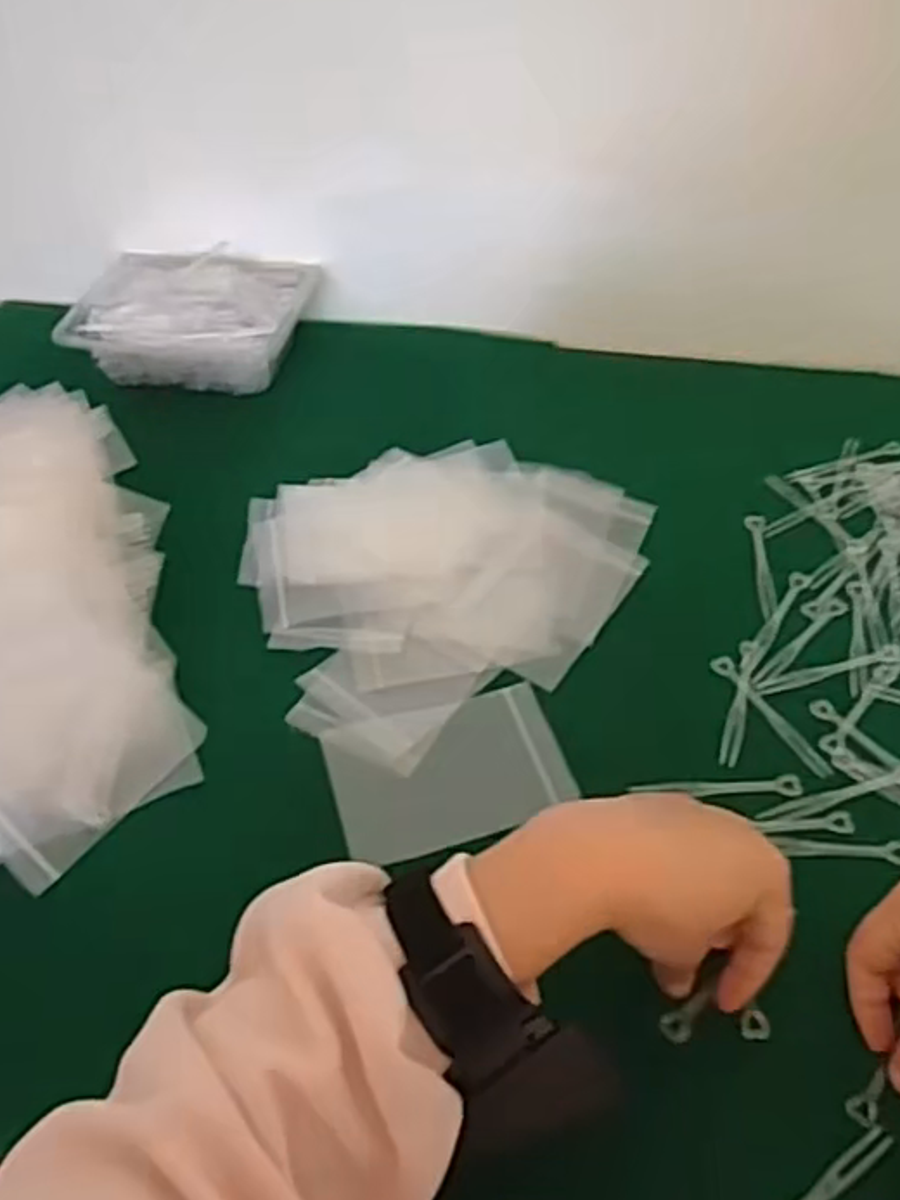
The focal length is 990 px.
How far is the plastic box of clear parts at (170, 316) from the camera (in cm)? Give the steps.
Opposite edges: (68, 310), (295, 329)
Real size ~ 18.0 cm
Apparent size = sqrt((295 - 68)**2 + (329 - 310)**2) = 228 px
Distance = focal length * real size / apparent size = 990 * 18.0 / 228 = 78.2 cm
